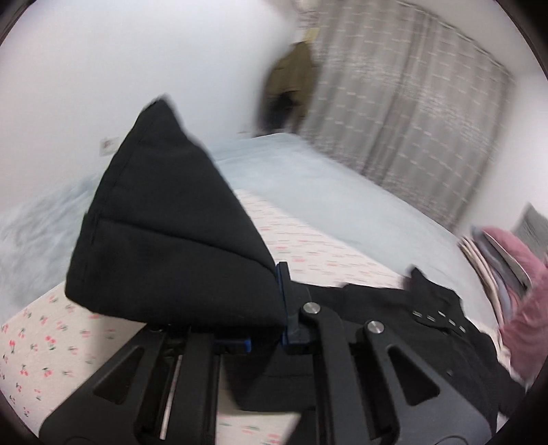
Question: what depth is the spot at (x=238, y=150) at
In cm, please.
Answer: 77.1 cm

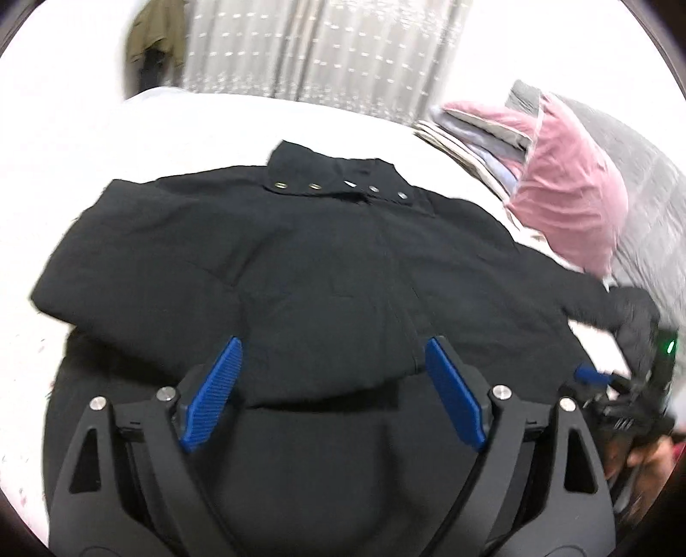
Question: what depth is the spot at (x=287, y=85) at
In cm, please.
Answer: 167.7 cm

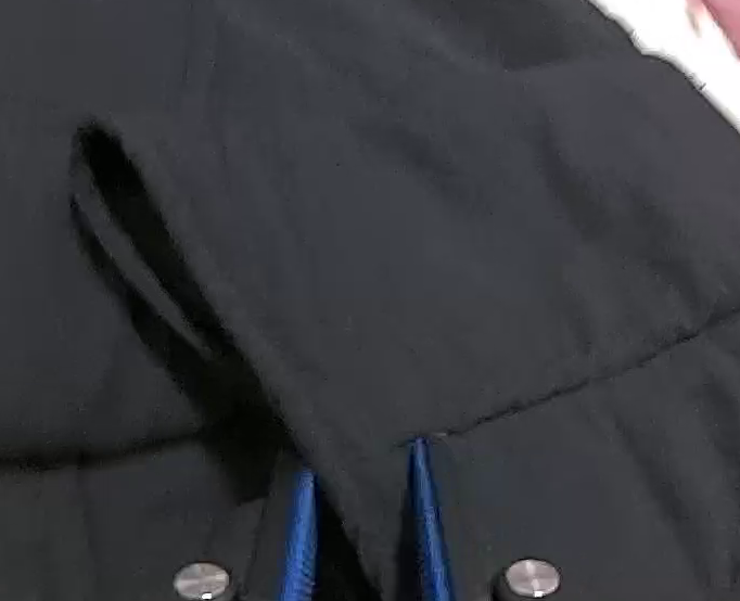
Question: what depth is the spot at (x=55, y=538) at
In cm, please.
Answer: 11.2 cm

